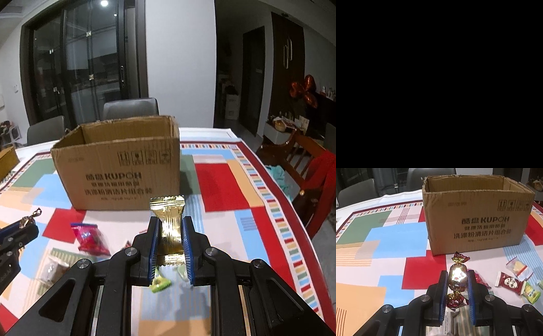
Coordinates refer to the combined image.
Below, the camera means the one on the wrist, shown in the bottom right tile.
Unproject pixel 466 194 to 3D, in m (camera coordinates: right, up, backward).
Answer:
(0.044, 0.097, -0.195)

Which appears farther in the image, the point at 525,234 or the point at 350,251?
the point at 350,251

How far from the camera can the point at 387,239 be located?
1.210 feet

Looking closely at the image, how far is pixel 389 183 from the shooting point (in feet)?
4.583

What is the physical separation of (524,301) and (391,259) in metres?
0.318

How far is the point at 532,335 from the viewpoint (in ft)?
0.130

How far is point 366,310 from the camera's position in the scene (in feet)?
0.714

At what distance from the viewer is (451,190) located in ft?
1.059

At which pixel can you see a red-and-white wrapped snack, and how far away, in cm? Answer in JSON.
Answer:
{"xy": [510, 283], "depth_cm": 21.1}

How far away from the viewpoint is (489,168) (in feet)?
3.710

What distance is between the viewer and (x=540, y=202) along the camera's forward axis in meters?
0.574

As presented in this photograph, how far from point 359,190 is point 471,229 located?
88.6cm

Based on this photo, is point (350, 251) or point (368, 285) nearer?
point (368, 285)

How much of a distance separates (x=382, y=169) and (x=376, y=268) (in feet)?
5.018

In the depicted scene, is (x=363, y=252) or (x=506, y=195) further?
(x=363, y=252)

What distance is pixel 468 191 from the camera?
0.630ft

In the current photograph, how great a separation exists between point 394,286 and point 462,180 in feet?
1.027

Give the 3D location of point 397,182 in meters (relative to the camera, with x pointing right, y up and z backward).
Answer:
(-0.559, 0.868, -1.388)

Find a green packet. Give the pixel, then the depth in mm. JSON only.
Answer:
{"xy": [532, 294], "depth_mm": 191}

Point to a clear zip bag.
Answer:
[519,269]
